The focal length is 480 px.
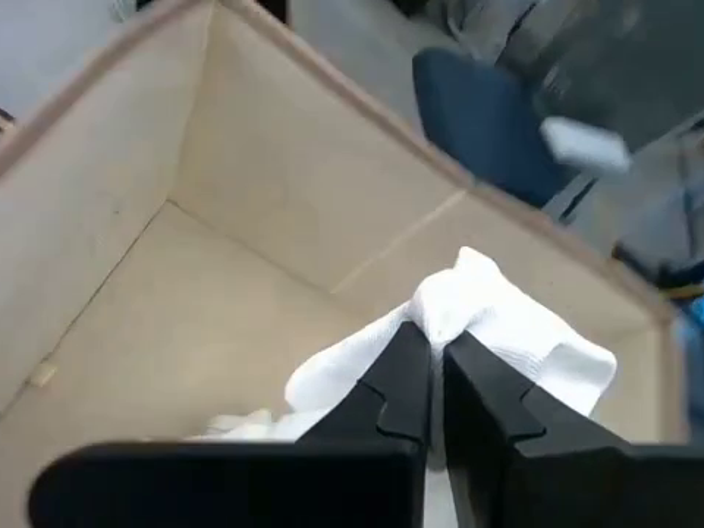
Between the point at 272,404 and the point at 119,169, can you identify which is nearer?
the point at 119,169

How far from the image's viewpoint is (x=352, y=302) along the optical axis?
0.387 meters

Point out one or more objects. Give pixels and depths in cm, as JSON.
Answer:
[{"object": "white garment", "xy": [484, 326], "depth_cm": 10.2}]

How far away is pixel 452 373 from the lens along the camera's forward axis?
81mm

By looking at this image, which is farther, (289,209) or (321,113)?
(289,209)

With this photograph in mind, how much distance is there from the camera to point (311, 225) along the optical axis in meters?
0.322

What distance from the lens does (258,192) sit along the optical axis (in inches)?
12.43

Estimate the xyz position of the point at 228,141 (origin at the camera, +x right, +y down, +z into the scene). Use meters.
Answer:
(-0.073, -0.072, 0.287)

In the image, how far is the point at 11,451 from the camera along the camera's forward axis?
281mm

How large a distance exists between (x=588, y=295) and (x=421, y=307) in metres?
0.211

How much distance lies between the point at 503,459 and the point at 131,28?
19.4 cm

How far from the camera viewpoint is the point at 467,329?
9.9 cm

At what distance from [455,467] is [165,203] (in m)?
0.329

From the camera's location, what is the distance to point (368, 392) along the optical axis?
6.9 centimetres

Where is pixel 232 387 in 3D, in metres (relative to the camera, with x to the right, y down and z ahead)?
(-0.083, 0.087, 0.338)

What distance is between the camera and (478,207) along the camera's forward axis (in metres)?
0.248

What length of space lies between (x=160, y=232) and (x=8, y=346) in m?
0.136

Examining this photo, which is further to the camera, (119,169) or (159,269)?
(159,269)
